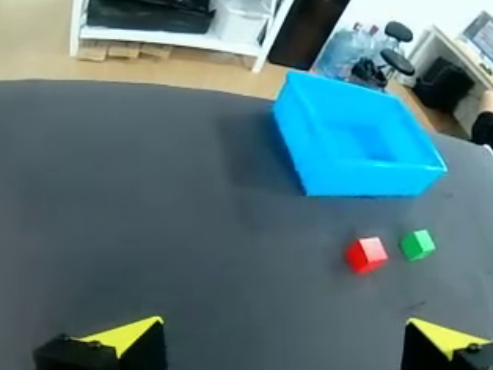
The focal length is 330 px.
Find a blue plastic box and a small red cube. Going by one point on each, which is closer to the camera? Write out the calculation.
Blue plastic box: at (354, 140), depth ≈ 51.0 cm
Small red cube: at (365, 254), depth ≈ 34.4 cm
Depths: 34.4 < 51.0
Answer: small red cube
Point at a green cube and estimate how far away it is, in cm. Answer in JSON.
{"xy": [416, 243], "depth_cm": 39.5}
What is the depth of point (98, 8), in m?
1.265
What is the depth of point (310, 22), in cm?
185.8
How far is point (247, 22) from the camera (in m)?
1.650
